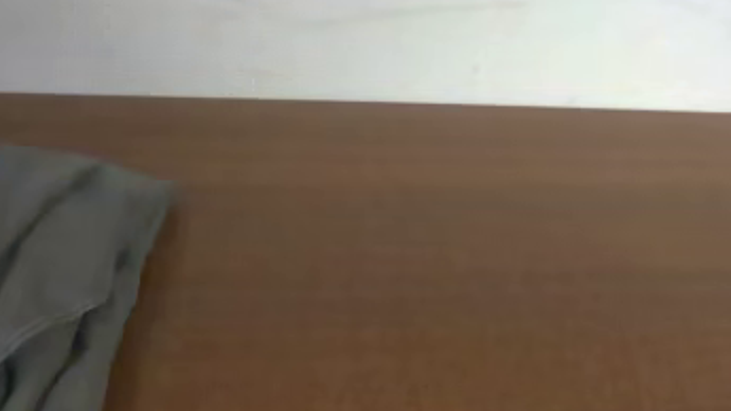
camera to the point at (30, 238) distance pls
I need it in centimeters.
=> 35.8 cm
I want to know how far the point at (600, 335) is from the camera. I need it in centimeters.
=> 36.4 cm
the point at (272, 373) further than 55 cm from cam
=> No
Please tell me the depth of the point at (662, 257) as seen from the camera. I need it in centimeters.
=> 43.0 cm
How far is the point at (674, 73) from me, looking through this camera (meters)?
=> 0.620 m
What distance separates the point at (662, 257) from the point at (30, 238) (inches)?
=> 14.3 in
